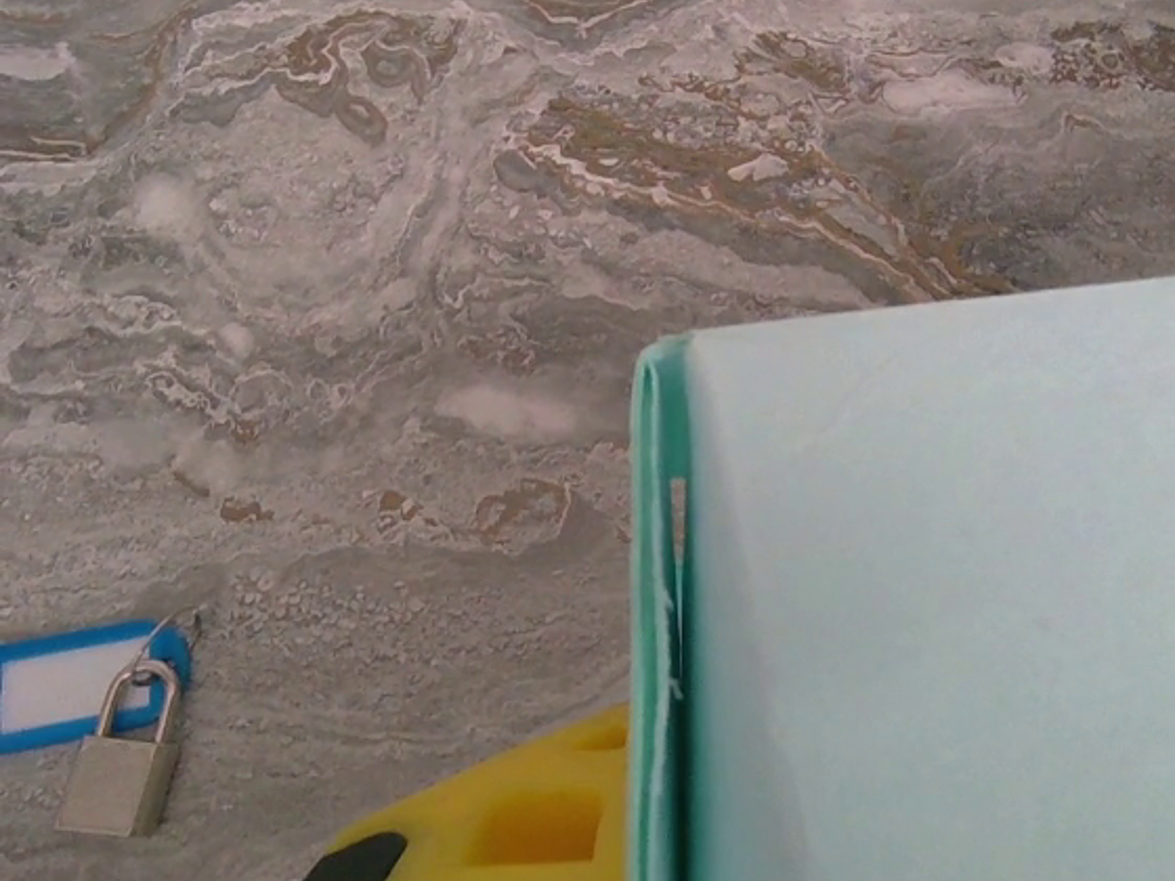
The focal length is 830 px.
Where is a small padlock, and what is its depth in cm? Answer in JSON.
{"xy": [118, 779], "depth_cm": 16.0}
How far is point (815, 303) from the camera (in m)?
0.213
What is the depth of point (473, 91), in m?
0.234
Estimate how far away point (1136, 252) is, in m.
0.222
